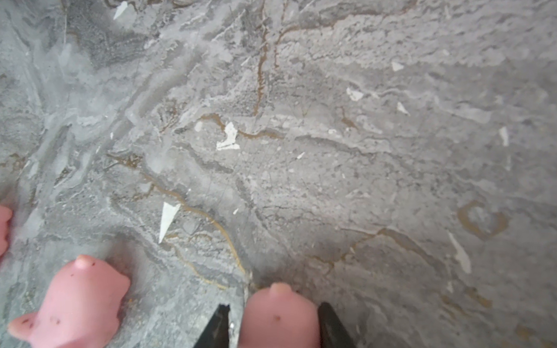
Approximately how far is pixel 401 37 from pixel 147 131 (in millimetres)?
134

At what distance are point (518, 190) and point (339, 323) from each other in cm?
7.5

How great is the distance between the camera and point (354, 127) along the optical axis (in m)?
0.107

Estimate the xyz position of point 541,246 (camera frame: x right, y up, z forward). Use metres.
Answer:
(0.086, -0.022, 0.083)

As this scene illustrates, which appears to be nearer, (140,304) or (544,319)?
(544,319)

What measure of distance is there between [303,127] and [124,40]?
0.429 feet

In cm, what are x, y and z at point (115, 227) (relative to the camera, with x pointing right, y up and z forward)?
(-8.9, -2.7, 13.5)

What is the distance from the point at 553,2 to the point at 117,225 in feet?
0.692

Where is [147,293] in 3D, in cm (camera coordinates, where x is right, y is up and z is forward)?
(-6.5, -5.5, 12.3)

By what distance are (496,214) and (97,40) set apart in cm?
23.2

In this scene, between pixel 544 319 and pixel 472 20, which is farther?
pixel 472 20

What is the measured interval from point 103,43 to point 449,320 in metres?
0.229

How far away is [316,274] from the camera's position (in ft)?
0.333

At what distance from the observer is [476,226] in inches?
3.50

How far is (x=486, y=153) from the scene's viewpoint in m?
0.092

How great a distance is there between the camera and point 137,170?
0.451ft

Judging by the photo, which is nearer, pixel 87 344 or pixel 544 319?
pixel 544 319

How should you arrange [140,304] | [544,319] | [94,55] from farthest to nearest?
[94,55], [140,304], [544,319]

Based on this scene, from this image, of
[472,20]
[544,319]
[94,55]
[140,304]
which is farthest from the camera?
[94,55]

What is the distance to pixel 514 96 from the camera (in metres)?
0.092

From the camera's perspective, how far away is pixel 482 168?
0.091 meters

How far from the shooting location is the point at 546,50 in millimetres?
92

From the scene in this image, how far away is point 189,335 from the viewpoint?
113 mm
